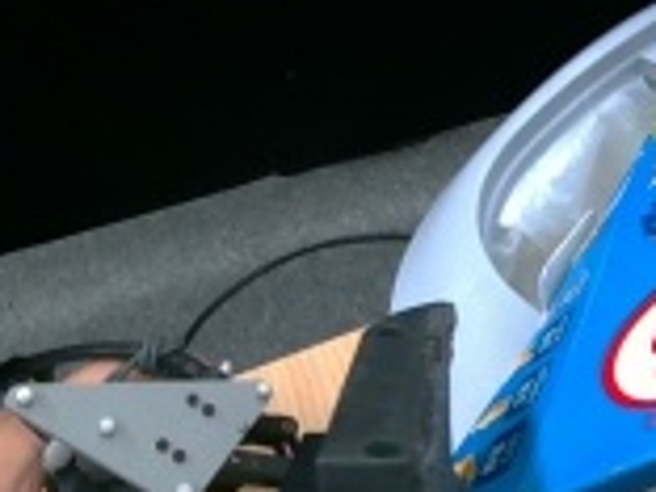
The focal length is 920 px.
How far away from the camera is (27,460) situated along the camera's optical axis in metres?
0.380

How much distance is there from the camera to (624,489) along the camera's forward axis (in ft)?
0.277

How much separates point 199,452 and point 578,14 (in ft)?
4.256

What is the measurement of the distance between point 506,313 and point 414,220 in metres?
1.377

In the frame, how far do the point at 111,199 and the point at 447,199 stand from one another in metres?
1.387

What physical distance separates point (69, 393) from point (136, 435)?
27 millimetres

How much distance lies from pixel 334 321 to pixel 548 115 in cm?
121.5

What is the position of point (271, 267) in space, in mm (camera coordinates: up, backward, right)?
(-36, -1547, -87)

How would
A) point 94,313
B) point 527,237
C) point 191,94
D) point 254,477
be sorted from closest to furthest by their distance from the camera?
1. point 527,237
2. point 254,477
3. point 191,94
4. point 94,313

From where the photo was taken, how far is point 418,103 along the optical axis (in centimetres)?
154.4

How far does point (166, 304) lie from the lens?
60.70 inches

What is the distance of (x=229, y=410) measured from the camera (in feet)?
1.162

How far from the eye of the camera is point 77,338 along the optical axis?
60.52 inches

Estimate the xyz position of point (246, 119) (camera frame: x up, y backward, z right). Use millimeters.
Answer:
(195, -1501, -121)

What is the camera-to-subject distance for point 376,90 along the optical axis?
1511mm

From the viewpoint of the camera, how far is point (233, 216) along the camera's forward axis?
1658 millimetres

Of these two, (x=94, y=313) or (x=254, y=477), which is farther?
(x=94, y=313)

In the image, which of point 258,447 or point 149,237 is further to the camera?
point 149,237

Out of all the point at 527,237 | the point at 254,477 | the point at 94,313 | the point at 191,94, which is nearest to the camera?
the point at 527,237

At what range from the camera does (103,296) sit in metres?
1.590

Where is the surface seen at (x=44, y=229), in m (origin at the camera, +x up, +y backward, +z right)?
(0.023, -1.569, -0.440)

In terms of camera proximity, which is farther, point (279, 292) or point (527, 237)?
point (279, 292)

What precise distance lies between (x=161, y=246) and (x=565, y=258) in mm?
1455
